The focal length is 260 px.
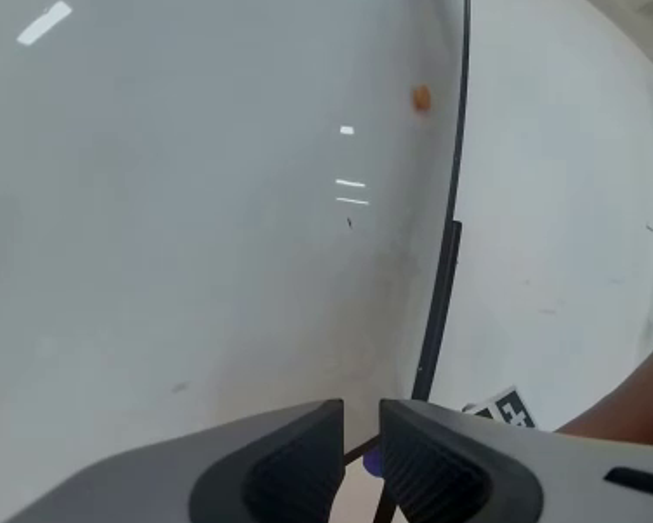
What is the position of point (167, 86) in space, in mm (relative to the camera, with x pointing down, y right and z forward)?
(-102, -96, 131)

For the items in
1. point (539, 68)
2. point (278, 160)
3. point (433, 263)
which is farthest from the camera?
point (539, 68)

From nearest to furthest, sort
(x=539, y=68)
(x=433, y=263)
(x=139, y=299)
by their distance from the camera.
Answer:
(x=139, y=299)
(x=433, y=263)
(x=539, y=68)

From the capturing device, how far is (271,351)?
20.4 cm

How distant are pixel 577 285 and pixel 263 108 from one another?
3.248 ft

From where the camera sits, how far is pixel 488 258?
2.150 ft

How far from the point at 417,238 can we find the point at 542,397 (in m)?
0.89

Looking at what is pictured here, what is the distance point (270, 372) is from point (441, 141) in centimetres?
35.0

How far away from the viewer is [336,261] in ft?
0.77

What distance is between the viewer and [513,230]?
0.64m

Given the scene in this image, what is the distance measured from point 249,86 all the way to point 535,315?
90.4cm

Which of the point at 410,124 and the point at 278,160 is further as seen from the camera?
the point at 410,124

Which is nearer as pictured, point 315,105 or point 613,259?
point 315,105

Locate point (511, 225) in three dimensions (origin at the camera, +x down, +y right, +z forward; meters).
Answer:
(-0.112, 0.531, 0.640)

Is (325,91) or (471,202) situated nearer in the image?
(325,91)

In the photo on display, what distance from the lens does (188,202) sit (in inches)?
6.02

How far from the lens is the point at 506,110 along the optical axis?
2.038ft

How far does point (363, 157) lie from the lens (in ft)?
0.78

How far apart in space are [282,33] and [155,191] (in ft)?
0.48

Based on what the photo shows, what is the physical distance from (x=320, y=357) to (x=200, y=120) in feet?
0.69

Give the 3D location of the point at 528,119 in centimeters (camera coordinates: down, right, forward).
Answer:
(-45.7, 60.6, 60.8)

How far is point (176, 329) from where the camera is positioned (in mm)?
157

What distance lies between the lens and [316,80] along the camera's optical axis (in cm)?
19.2
